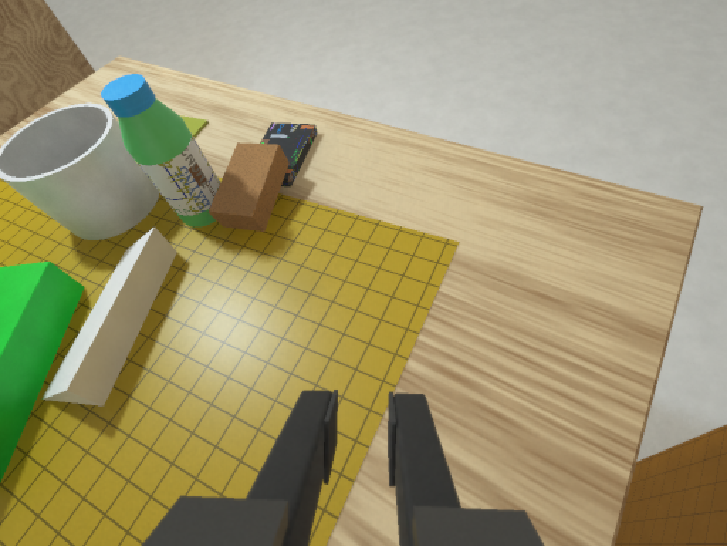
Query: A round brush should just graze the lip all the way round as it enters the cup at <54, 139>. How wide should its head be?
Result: Around 8.8 centimeters
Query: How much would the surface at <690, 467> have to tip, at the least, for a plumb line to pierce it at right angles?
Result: Around 90 deg
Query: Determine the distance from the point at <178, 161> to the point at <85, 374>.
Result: Around 15.9 centimeters
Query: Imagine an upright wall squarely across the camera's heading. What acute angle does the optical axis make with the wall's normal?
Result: Around 55 deg
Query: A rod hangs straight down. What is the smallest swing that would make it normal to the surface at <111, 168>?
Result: Around 88 deg
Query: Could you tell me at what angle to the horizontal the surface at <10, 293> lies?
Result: Around 0 deg
